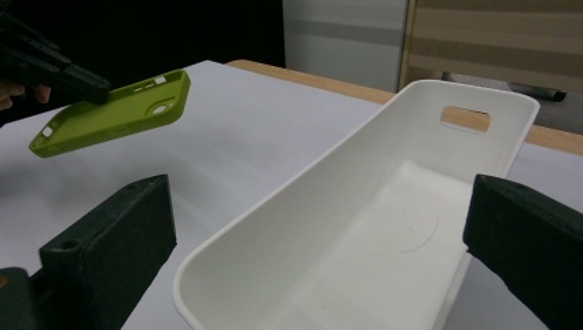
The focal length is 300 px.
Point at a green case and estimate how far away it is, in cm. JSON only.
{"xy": [142, 106], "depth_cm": 28.2}
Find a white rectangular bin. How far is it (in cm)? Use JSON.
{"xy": [341, 257], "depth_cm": 23.6}
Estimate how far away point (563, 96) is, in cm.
173.0
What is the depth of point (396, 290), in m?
0.210
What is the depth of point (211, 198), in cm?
30.9
